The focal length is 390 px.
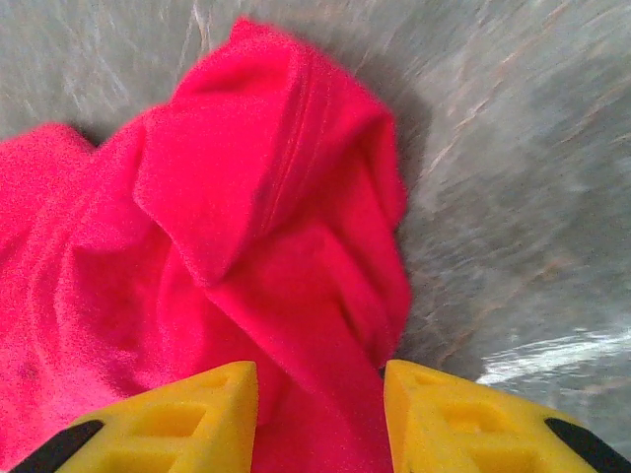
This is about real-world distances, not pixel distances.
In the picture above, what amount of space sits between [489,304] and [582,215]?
40 mm

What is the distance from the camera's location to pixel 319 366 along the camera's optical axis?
0.13 m

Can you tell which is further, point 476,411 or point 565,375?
point 565,375

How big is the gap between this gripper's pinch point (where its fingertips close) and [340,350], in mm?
43

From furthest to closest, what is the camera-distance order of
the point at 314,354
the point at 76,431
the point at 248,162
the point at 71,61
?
the point at 71,61, the point at 314,354, the point at 248,162, the point at 76,431

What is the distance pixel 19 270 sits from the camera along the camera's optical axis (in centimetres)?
23.8

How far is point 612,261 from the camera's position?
0.358 feet

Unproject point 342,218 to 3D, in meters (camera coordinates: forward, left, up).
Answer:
(0.135, -0.008, 0.005)

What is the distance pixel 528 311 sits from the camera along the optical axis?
125mm

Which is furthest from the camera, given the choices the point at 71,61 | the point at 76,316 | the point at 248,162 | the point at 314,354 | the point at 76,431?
the point at 71,61

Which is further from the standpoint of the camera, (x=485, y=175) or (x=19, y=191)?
(x=19, y=191)

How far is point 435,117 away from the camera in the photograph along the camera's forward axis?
0.12 meters

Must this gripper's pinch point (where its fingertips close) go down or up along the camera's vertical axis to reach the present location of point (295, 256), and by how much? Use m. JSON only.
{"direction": "up", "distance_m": 0.027}

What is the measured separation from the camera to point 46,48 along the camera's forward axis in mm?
233

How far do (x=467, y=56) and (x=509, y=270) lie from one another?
68 millimetres

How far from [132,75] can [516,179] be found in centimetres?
18.7

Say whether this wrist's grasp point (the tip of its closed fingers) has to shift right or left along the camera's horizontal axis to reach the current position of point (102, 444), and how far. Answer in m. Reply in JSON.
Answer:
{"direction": "left", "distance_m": 0.033}

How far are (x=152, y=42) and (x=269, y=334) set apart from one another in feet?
0.49

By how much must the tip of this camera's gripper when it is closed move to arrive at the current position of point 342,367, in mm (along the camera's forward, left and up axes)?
(40, -8, -11)

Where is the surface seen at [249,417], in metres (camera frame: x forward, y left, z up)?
(0.085, 0.015, -0.041)

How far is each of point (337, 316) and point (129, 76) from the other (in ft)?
0.54

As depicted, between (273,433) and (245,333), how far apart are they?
0.121 ft

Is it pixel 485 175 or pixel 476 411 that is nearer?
pixel 476 411

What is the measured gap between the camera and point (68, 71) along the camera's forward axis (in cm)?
22.7

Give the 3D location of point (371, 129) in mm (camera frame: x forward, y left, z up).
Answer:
(117, -16, 32)

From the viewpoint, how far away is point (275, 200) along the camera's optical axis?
11.6cm

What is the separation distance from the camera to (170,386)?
0.08m
